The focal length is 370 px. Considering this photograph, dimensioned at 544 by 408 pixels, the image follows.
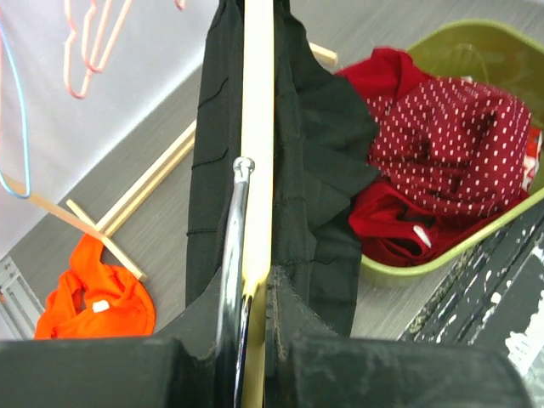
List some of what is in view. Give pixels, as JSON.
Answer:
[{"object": "hanger", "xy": [257, 127]}]

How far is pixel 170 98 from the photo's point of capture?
0.87 m

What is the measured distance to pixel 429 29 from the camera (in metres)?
0.79

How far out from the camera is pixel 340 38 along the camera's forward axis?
833mm

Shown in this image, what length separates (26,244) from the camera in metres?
0.78

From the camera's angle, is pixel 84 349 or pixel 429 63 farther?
pixel 429 63

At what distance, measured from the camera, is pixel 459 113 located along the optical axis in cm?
45.4

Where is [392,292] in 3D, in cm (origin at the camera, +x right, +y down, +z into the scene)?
(18.6, 13.8, 57.8)

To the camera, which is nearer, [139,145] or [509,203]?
[509,203]

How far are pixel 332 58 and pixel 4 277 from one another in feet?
2.81

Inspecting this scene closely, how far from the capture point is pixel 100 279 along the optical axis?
65.6 centimetres

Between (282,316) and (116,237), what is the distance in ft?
2.37

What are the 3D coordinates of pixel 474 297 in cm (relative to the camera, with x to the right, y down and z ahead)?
(29.8, 13.7, 55.0)

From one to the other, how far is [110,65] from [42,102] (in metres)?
0.16

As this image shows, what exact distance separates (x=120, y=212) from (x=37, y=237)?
22.6cm

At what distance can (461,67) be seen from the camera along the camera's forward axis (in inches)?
24.20

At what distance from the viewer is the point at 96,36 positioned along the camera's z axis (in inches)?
27.48

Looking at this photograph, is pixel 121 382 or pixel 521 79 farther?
pixel 521 79
